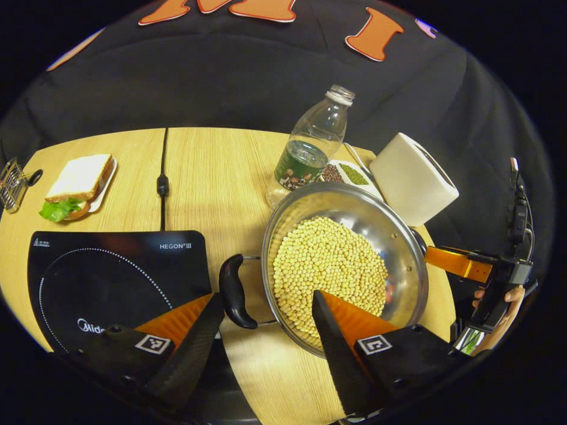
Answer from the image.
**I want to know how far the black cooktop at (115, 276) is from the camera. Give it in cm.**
12.6 centimeters

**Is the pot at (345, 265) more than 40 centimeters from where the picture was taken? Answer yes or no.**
no

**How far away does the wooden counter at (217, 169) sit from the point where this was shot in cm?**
31.3 centimeters

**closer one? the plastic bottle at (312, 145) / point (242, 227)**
the plastic bottle at (312, 145)

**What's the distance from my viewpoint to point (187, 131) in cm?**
35.5 centimeters

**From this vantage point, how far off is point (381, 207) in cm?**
26.9 centimeters

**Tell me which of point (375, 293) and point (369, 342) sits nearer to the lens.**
point (369, 342)

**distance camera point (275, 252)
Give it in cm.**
22.7 centimeters

